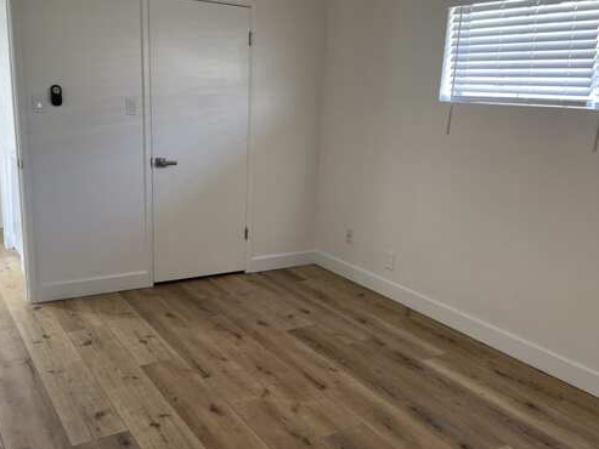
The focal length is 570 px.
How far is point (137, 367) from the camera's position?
3.03 metres

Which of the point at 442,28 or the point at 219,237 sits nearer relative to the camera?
the point at 442,28

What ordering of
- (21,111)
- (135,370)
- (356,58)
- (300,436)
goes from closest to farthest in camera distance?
(300,436)
(135,370)
(21,111)
(356,58)

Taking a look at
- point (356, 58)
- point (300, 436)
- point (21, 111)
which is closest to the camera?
point (300, 436)

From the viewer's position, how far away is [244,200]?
14.9 ft

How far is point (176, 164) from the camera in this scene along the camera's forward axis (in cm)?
415

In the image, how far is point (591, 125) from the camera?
284 centimetres

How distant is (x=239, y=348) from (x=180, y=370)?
1.34 ft

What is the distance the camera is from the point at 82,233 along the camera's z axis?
3.89 metres

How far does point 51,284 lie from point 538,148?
3.18 metres

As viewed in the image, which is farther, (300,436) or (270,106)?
(270,106)

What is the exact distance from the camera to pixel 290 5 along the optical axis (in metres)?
4.39

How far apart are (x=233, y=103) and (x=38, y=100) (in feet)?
4.44

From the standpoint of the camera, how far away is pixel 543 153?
3.07 m

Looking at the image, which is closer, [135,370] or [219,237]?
[135,370]

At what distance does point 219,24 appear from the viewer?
4112mm

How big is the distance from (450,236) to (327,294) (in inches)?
41.7

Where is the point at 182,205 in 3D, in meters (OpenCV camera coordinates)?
(-0.87, -0.14, 4.26)

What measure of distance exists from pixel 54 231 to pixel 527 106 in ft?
10.0

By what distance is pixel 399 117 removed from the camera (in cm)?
398

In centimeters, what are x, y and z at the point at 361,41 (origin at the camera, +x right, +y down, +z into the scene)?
(46, -136, 426)

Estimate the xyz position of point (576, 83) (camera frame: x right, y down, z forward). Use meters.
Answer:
(1.42, -0.72, 2.91)

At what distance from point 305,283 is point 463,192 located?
1507 mm
